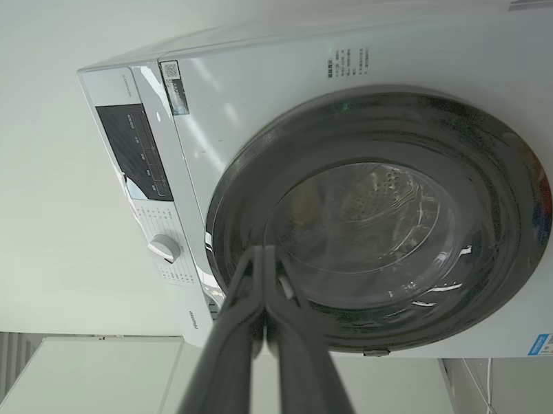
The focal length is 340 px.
(1) From the image, estimate how long the dark control panel really is. (in metres)
Solution: approximately 0.148 m
(2) please estimate depth for the dark control panel
(in metres)
Solution: approximately 0.502 m
(3) how far apart the white knob and the dark control panel
(in metres)
Solution: approximately 0.168 m
